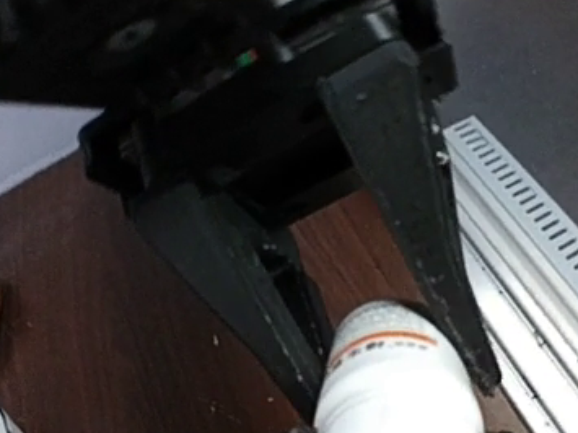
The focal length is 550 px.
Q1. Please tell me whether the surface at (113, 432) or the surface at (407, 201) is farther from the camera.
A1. surface at (113, 432)

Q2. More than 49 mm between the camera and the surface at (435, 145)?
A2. yes

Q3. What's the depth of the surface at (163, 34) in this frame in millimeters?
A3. 71

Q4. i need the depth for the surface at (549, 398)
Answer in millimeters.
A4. 340

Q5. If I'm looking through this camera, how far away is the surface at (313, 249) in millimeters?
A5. 488

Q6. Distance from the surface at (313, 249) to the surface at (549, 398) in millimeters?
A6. 237

